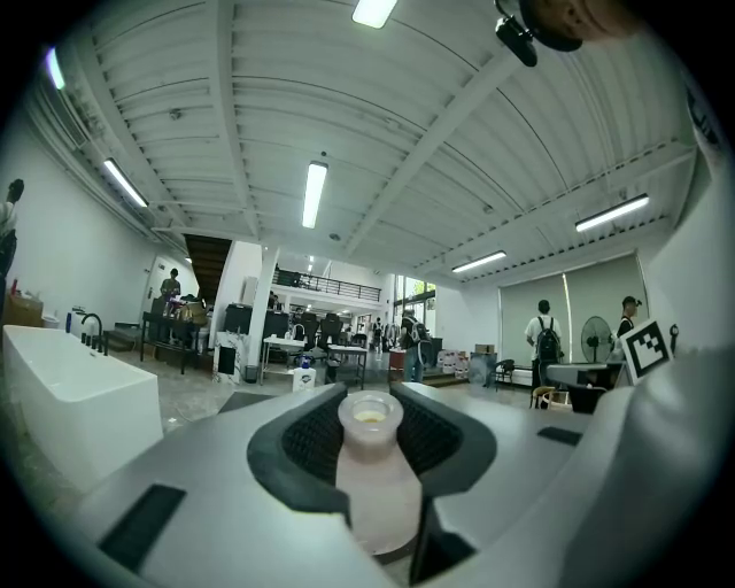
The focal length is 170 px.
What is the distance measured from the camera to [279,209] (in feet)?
8.954

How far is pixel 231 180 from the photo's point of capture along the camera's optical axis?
1.967m

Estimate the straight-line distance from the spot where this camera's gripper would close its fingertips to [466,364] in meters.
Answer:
5.415

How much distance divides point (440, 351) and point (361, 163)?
536.0 centimetres

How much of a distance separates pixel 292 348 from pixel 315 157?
3149mm

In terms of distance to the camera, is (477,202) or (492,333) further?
(492,333)

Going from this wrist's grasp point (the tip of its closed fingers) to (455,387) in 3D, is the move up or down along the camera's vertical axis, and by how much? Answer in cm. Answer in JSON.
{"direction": "down", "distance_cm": 221.1}

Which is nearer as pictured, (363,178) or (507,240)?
(363,178)

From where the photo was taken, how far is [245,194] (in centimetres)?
211.3

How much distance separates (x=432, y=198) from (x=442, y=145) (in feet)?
2.754

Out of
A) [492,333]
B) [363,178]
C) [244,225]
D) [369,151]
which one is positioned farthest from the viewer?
[492,333]

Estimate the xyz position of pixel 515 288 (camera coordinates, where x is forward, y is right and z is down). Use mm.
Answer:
(4106, 4209, -192)

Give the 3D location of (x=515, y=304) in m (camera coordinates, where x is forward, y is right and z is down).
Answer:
(4.066, 4.169, 0.267)

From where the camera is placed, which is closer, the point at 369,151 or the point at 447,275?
the point at 369,151

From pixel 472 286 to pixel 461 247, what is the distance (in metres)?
2.470

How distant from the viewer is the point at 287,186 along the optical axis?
2.205 meters

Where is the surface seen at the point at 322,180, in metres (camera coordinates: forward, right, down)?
(1.704, -0.510, -1.282)

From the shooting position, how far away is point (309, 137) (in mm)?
1455

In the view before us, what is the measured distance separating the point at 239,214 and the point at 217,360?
9.029 feet

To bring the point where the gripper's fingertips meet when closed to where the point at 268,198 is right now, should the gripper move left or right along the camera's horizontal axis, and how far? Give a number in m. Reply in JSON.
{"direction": "left", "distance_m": 1.653}

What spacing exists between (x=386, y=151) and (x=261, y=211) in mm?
2236

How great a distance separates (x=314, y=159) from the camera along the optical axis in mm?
1751

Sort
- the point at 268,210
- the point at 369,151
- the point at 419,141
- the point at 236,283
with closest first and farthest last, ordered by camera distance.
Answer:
the point at 419,141 → the point at 369,151 → the point at 268,210 → the point at 236,283

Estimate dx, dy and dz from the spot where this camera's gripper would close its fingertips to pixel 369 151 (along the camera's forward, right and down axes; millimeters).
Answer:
(1514, 7, -1681)

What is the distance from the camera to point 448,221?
104.84 inches

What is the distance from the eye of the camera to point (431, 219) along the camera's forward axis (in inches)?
106.49

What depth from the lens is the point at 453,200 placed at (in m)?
2.188
